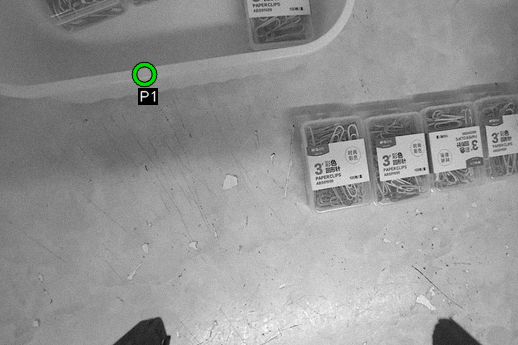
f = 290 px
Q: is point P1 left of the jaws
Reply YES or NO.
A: YES
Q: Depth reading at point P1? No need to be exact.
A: 16 cm
